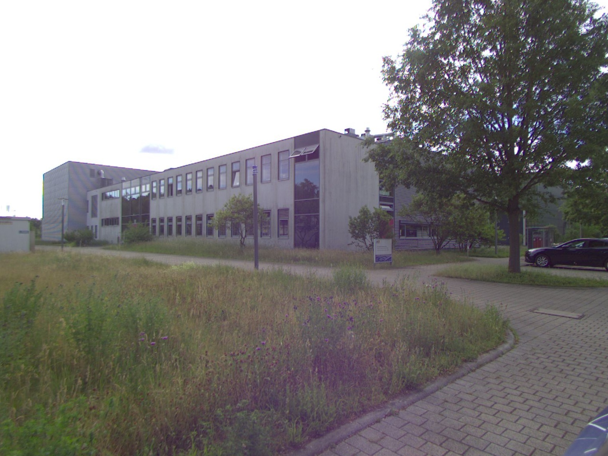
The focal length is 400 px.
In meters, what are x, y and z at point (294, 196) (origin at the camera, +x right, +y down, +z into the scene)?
(-0.69, -2.10, 27.16)

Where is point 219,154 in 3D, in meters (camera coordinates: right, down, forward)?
(-7.23, -6.01, 33.51)

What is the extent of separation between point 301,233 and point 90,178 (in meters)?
47.0

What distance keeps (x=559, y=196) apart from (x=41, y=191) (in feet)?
263

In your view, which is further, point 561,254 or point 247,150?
point 247,150

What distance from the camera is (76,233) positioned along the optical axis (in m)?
48.2

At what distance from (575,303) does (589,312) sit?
4.17ft

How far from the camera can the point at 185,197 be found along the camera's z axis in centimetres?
3766

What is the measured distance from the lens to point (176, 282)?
9.17 meters

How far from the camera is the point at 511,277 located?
43.4ft

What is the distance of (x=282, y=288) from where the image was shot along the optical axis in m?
9.09

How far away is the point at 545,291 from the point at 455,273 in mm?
2966

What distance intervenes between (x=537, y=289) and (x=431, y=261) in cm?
808

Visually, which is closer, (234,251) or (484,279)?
(484,279)

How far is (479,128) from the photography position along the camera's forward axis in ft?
38.7

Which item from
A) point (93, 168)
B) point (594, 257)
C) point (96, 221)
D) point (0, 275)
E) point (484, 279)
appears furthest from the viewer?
point (93, 168)

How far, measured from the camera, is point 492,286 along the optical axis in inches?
472

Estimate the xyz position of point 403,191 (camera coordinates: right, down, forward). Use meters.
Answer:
(7.84, -2.77, 31.88)

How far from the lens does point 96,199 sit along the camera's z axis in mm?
55848

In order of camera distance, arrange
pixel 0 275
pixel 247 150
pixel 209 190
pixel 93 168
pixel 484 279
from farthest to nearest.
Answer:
pixel 93 168 > pixel 209 190 > pixel 247 150 > pixel 484 279 > pixel 0 275

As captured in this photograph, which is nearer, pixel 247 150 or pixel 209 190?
pixel 247 150

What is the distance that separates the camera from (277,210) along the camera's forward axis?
2837 centimetres

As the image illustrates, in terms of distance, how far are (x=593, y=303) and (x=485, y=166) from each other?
575cm
